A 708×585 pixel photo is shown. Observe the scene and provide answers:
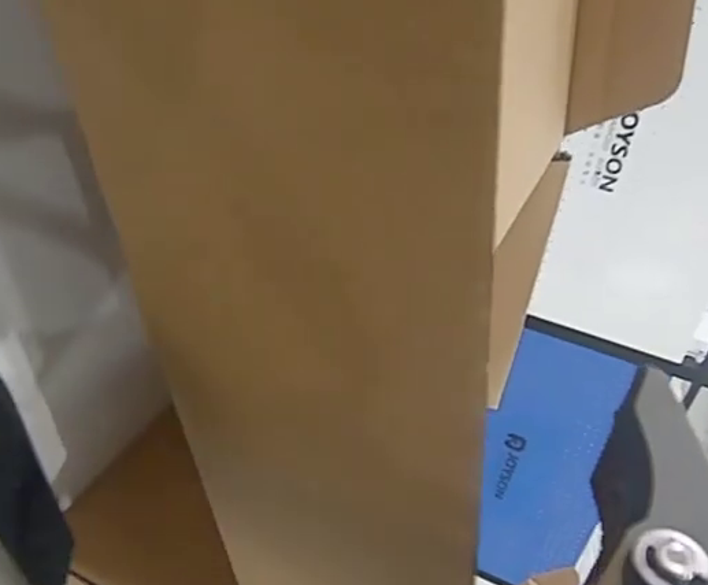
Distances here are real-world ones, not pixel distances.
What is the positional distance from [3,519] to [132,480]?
9.7 cm

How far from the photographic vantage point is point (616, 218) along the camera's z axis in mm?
2181

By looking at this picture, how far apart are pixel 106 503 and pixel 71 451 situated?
0.02 metres

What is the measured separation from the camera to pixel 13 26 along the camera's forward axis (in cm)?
13.0

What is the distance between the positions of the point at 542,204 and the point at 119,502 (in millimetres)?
293

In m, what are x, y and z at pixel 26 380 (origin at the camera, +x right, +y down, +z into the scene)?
(-0.082, 0.022, 0.157)

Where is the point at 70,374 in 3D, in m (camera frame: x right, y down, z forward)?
(-0.077, 0.022, 0.172)

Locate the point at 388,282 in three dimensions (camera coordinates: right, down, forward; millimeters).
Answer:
(4, -1, 86)

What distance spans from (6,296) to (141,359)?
0.188 feet

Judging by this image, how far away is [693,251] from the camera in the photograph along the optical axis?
6.995ft

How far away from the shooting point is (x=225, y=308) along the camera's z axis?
0.326 ft

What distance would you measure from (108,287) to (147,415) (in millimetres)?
50

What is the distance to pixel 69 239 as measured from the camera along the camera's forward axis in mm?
160

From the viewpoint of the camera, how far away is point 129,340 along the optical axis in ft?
0.63

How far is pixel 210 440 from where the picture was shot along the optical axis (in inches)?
4.56

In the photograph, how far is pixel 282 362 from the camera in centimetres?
10.0

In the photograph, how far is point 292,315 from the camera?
95 millimetres
